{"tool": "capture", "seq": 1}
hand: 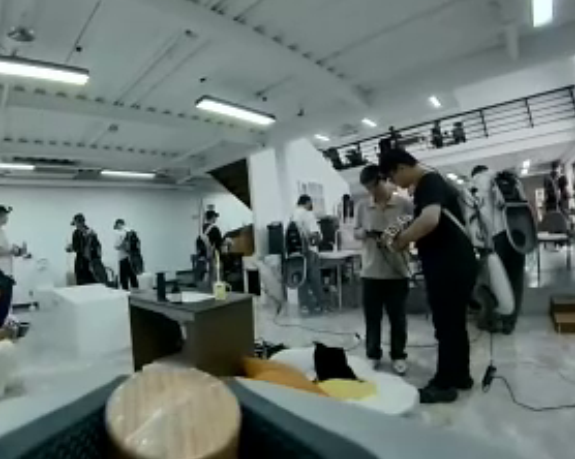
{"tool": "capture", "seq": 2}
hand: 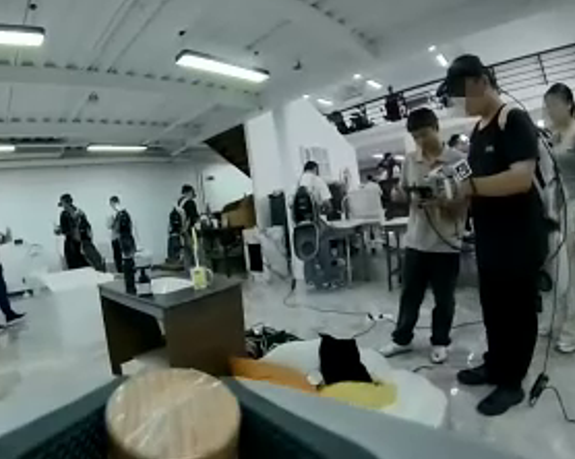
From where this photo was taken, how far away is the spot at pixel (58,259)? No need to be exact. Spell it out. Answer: four hundred thirty-six centimetres
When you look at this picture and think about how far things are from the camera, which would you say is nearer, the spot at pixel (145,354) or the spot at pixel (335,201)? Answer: the spot at pixel (145,354)
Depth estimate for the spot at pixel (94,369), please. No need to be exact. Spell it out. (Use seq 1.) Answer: two hundred twenty-four centimetres
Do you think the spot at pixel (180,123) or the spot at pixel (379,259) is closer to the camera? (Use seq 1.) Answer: the spot at pixel (379,259)
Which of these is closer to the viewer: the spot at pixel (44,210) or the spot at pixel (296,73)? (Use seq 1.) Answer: the spot at pixel (296,73)
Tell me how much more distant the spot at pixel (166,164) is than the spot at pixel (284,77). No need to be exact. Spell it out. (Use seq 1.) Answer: one hundred eighty-one centimetres
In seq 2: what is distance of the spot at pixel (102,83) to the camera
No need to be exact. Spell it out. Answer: two hundred eighty centimetres
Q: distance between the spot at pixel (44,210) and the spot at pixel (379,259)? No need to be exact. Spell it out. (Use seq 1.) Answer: five hundred twenty-five centimetres
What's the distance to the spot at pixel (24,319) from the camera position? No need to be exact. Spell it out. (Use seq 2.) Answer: two hundred ninety-one centimetres
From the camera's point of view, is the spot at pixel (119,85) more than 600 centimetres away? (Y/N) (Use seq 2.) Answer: N
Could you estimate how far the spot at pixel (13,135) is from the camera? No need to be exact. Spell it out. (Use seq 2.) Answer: three hundred sixteen centimetres
